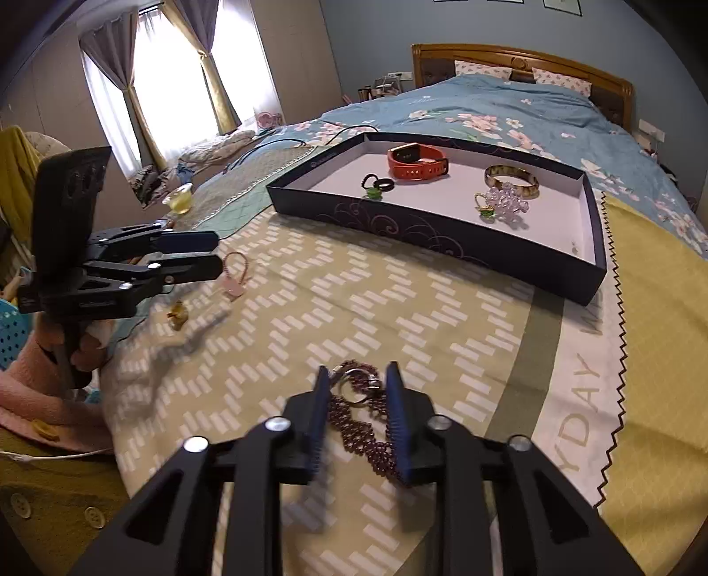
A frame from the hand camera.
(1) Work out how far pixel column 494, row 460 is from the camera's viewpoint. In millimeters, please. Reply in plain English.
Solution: Along the camera's viewing axis, pixel column 494, row 460 is 63 millimeters out.
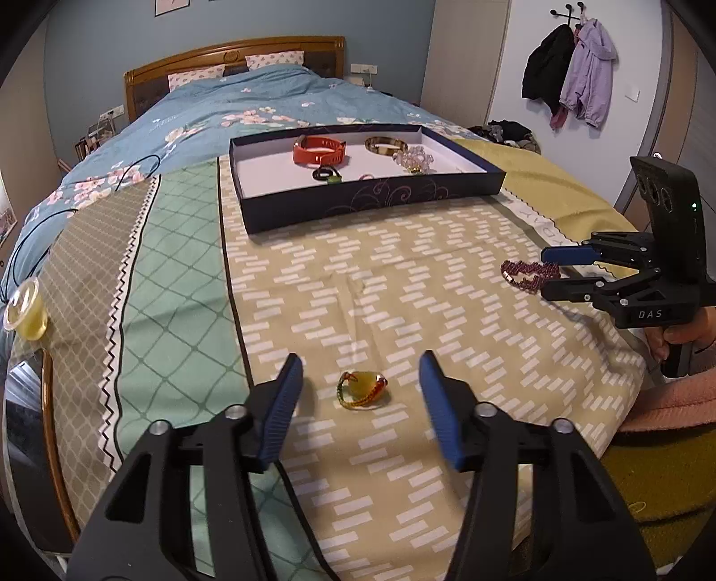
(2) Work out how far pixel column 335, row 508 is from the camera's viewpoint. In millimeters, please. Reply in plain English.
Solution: Along the camera's viewing axis, pixel column 335, row 508 is 87 millimeters out.
